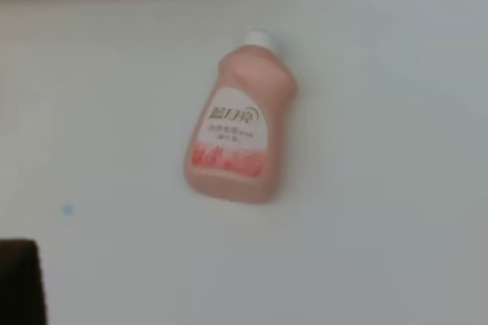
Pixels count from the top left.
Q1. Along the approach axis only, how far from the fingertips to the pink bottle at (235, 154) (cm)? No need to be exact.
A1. 25 cm

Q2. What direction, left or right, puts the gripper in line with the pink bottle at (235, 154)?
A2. Left

